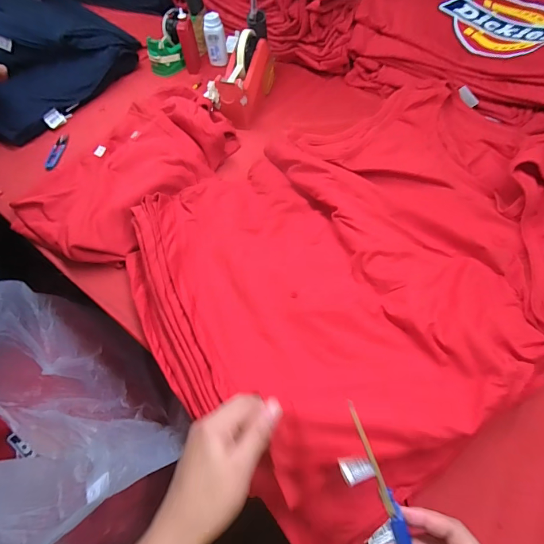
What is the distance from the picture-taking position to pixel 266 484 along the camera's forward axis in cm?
36.3

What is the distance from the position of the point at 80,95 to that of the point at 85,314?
46.8 cm

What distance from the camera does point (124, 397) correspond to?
1.959ft

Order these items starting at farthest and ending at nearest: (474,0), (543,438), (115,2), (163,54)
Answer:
1. (115,2)
2. (163,54)
3. (474,0)
4. (543,438)

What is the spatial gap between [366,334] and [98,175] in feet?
1.706

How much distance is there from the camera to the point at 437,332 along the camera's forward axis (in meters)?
0.440

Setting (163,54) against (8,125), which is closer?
(8,125)

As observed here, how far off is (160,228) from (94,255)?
0.375 feet

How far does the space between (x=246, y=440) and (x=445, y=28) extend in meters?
0.781

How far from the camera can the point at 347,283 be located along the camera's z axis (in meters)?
0.501

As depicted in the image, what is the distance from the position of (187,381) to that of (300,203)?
0.319 m

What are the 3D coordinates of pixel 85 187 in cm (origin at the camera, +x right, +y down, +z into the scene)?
(-32.0, -14.4, 60.9)

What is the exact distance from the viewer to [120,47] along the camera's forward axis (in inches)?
31.85

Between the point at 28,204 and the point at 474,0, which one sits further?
the point at 474,0

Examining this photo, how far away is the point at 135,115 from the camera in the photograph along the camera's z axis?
0.692m

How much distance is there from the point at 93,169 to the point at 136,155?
0.083m

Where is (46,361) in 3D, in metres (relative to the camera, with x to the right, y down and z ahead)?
(-0.396, 0.156, 0.622)

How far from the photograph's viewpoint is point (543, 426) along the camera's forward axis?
41.7 cm

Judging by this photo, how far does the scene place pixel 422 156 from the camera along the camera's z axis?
0.606 meters

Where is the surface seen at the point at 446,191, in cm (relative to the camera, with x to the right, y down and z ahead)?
(28.0, -12.9, 57.2)

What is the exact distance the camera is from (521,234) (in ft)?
1.683

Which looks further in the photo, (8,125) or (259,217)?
(8,125)

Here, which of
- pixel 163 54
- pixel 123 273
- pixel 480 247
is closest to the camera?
pixel 480 247
